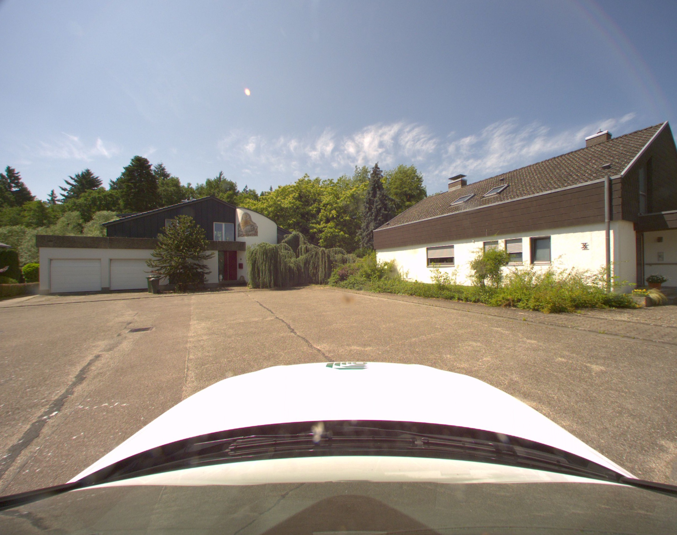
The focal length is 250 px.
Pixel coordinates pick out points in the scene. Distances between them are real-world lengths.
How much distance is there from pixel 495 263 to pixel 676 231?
6314 mm

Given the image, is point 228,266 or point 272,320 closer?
point 272,320

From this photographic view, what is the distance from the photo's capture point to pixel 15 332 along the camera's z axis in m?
6.52

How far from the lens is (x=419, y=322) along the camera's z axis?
653cm

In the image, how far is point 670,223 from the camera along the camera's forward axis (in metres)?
8.25

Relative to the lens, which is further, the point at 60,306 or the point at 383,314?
the point at 60,306

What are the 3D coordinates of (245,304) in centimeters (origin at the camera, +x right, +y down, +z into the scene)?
(-408, 161, 1062)

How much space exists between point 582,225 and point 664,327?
503 centimetres

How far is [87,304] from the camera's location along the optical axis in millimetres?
12029

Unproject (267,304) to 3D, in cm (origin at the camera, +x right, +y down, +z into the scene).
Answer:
(-311, 158, 1038)

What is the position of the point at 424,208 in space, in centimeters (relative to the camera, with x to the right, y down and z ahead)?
(599, -416, 1868)

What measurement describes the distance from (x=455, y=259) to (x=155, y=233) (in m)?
21.2

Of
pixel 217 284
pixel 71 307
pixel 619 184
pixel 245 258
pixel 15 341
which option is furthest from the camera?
pixel 245 258

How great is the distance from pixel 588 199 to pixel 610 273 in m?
2.58

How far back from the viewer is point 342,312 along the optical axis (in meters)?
8.31

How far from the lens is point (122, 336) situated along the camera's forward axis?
20.4 feet

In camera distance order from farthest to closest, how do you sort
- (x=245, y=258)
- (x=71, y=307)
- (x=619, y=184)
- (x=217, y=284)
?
(x=245, y=258) → (x=217, y=284) → (x=71, y=307) → (x=619, y=184)

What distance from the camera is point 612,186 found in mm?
8265

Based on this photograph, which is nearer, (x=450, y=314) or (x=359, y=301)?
(x=450, y=314)

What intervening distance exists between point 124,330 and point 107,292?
43.3 ft

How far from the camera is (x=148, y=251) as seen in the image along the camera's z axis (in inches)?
700

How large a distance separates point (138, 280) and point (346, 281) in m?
14.5

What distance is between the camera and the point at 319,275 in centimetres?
2056
